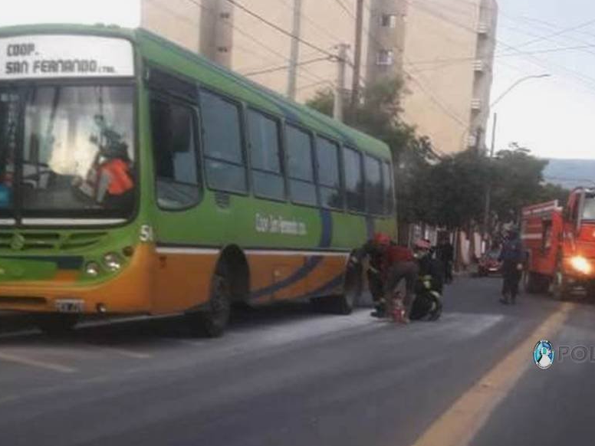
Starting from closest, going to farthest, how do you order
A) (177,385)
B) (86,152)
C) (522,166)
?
1. (177,385)
2. (86,152)
3. (522,166)

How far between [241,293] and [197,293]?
1535 millimetres

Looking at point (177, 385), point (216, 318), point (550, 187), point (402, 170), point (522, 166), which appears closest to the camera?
point (177, 385)

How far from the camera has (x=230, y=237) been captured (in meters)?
12.9

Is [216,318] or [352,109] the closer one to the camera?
[216,318]

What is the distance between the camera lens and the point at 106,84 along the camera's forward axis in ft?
36.0

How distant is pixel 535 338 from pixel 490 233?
1903 inches

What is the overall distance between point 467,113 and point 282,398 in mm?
53675

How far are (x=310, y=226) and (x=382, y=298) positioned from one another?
218cm

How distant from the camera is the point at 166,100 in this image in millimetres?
11416

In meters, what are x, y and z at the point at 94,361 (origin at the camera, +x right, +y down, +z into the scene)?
(-1.90, 1.30, 10.45)

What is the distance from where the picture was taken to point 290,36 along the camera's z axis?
47992 millimetres

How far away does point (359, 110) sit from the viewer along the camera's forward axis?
37.7 metres

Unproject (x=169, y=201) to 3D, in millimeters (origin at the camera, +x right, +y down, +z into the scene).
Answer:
(-1308, -216, 11410)

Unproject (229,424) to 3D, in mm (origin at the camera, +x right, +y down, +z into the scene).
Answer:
(-450, 1337, 7364)

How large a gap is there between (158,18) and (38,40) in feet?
164

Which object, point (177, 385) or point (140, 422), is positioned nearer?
point (140, 422)

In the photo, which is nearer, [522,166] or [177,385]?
[177,385]

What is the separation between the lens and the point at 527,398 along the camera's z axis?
29.0 feet

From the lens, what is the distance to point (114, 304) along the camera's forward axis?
35.4ft

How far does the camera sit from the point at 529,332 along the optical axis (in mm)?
15370

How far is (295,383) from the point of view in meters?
9.38

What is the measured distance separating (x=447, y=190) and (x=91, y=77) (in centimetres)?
3626
